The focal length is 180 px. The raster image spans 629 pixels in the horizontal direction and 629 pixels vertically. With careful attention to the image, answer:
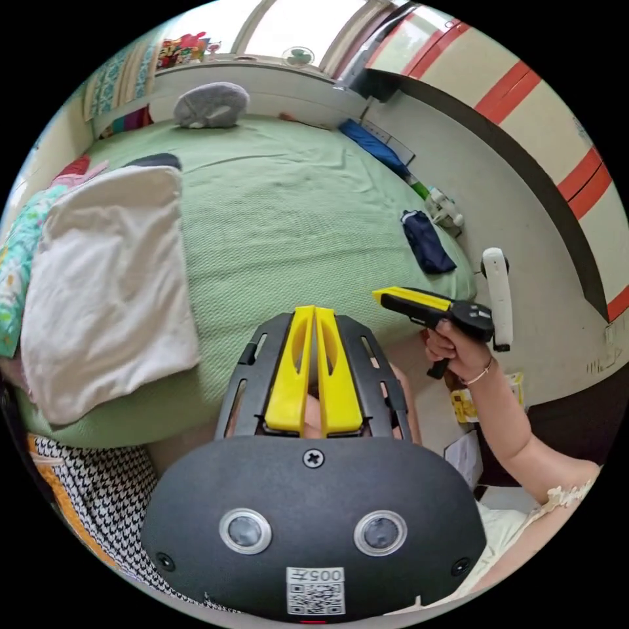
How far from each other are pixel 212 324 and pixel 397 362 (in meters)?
1.050

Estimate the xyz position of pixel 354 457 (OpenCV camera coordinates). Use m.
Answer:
(0.012, 0.043, 0.047)

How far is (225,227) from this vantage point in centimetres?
39.3

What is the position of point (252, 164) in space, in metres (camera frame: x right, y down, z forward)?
(-0.240, -0.578, 0.521)

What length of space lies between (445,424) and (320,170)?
5.817 ft

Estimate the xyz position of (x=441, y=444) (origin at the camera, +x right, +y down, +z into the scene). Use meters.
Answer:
(0.927, 0.925, 0.982)

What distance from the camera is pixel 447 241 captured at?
2.636 ft

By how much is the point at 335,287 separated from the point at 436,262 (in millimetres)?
500

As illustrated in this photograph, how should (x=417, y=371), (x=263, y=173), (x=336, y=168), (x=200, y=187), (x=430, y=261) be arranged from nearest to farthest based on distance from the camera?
(x=200, y=187) < (x=263, y=173) < (x=430, y=261) < (x=336, y=168) < (x=417, y=371)

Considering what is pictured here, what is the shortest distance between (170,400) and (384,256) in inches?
25.95

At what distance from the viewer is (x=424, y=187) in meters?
1.042

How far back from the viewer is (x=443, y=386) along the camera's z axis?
3.869 ft

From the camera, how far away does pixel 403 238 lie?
0.643 m

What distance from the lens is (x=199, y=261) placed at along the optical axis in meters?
0.342

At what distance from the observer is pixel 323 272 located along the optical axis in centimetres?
44.5

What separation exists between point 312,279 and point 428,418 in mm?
1235

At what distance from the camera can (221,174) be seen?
448 millimetres

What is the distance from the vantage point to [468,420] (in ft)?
3.390

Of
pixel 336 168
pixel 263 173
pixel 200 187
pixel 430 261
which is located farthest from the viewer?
pixel 336 168

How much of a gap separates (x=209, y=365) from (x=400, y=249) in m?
0.666

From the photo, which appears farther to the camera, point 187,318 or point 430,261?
point 430,261

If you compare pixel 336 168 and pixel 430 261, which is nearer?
pixel 430 261

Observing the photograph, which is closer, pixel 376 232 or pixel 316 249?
pixel 316 249
